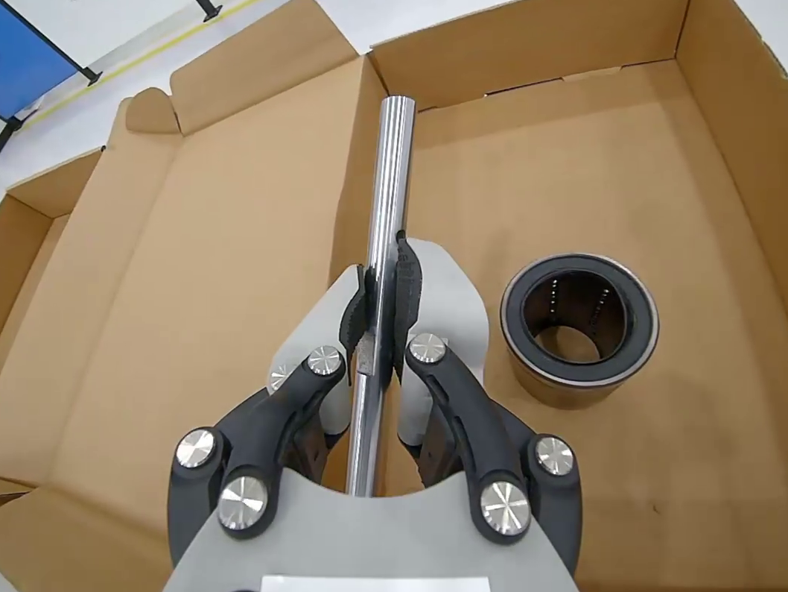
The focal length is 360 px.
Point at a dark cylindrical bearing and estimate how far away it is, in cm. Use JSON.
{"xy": [589, 294], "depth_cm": 14.5}
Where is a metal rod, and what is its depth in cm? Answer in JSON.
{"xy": [394, 152], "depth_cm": 12.9}
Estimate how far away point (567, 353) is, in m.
0.18
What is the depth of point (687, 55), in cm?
21.2
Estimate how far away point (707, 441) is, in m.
0.15
